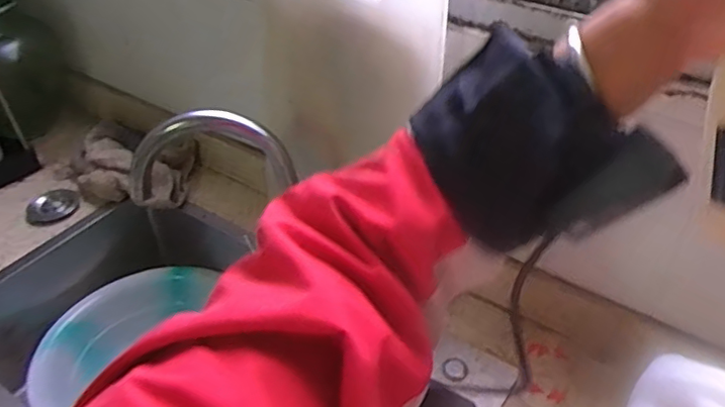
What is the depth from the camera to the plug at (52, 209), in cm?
99.5
